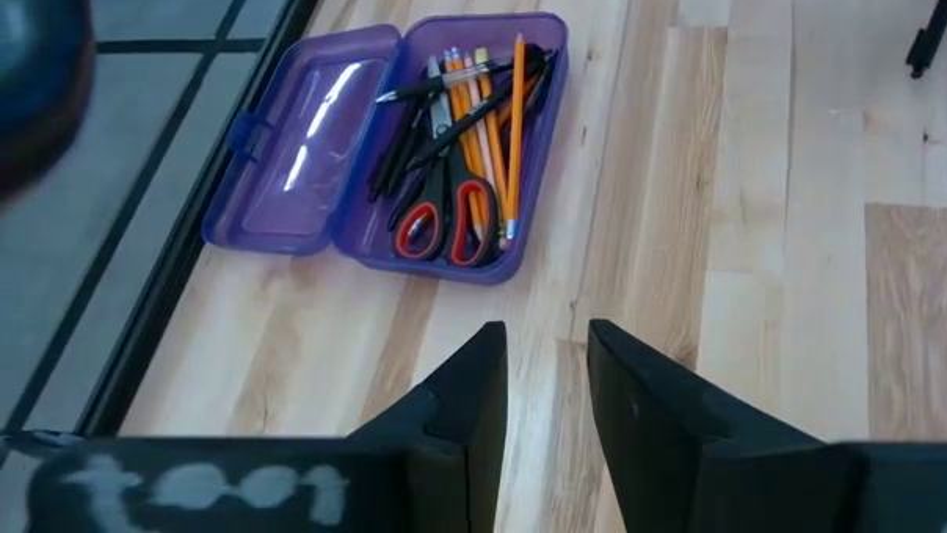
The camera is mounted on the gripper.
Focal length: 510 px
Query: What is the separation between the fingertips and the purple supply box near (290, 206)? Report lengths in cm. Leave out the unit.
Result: 36.8
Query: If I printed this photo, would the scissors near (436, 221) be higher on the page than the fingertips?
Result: yes
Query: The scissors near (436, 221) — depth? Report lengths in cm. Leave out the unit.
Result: 34.7
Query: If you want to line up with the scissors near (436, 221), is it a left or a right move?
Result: left
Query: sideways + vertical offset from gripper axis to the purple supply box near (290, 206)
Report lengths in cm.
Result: left by 18.9, down by 4.9
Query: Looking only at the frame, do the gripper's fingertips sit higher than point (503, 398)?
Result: yes
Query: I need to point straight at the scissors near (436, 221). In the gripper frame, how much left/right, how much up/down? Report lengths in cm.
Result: left by 5.8, down by 4.1
